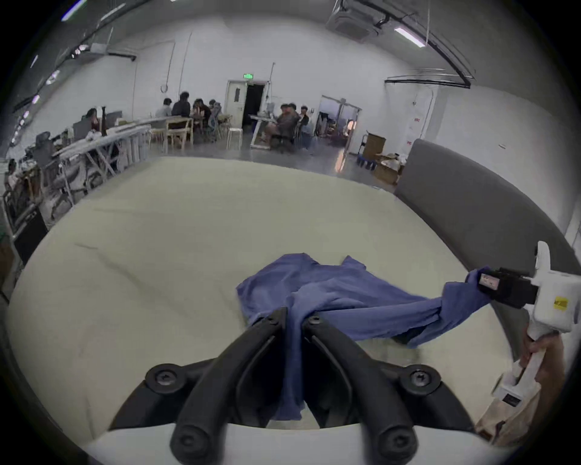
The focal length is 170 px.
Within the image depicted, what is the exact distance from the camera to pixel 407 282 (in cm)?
44.1

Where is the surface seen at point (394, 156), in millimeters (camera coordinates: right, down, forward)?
(3123, -2299, 4283)

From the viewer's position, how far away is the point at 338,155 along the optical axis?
223.99 inches

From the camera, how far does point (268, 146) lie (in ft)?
12.706

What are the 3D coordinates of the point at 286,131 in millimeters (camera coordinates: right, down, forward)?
(-100, -2355, 3560)

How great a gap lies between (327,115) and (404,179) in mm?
6180

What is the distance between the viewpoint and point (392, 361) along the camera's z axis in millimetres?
245

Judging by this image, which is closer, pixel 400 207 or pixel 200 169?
pixel 200 169

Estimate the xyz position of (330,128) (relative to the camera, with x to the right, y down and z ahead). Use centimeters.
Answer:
(161.2, -418.5, 599.9)

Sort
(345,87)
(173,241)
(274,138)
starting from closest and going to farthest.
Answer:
(173,241)
(274,138)
(345,87)

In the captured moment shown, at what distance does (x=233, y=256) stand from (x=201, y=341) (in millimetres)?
216

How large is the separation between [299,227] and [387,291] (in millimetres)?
330

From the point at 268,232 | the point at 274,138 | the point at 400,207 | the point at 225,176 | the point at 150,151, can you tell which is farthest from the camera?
the point at 274,138

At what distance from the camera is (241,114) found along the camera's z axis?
5330 mm

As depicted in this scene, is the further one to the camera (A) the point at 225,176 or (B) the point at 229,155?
(B) the point at 229,155

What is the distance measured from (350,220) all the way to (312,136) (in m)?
5.663

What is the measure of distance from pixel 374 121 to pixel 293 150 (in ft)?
14.587

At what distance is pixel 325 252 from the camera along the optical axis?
1.596 feet

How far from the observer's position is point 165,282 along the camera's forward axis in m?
0.296

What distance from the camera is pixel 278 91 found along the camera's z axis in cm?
487.8

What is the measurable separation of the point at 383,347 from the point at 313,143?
6067 mm

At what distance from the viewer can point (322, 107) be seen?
214.44 inches
